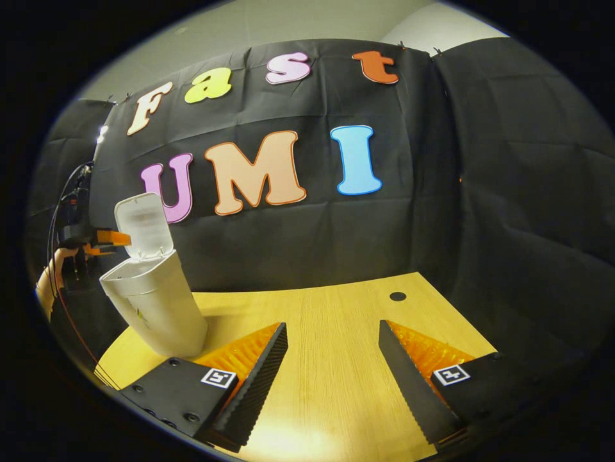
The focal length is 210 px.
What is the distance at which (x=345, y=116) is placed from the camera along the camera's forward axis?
659 mm

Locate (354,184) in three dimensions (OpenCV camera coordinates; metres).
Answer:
(0.162, -0.188, 0.711)

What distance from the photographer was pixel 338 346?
1.398 ft

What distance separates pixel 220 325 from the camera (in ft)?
1.836

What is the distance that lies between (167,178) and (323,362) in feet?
3.034

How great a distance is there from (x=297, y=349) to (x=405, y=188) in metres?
0.690

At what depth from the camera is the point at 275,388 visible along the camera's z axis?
30.6cm

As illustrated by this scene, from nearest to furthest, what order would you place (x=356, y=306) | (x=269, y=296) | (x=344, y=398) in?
(x=344, y=398) < (x=356, y=306) < (x=269, y=296)

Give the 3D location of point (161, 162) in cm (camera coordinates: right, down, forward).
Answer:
(-64.3, -35.6, 70.8)

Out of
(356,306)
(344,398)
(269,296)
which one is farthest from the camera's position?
(269,296)

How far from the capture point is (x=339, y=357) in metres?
0.387

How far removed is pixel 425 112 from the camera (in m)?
0.627

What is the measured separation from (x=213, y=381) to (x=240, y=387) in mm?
13

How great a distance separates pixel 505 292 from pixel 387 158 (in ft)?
2.377

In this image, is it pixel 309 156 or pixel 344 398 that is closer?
pixel 344 398

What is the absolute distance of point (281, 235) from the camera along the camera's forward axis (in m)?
0.759

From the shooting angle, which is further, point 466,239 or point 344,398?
point 466,239

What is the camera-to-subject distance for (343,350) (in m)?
0.407

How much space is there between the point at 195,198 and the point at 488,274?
46.96 inches

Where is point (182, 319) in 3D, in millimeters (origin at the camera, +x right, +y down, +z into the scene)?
(-316, 234, 408)

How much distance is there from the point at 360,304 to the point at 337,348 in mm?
212

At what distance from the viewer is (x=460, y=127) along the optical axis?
1.921 ft

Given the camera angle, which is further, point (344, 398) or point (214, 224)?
point (214, 224)
